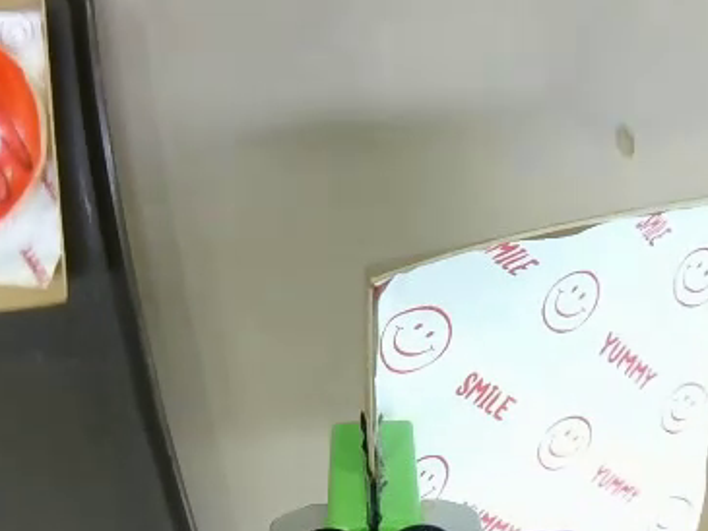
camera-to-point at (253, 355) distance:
13.8 inches
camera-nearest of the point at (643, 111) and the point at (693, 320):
The point at (693, 320)
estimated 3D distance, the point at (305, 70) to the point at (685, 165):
8.3 inches
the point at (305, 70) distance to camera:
12.6 inches
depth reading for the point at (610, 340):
7.2 inches
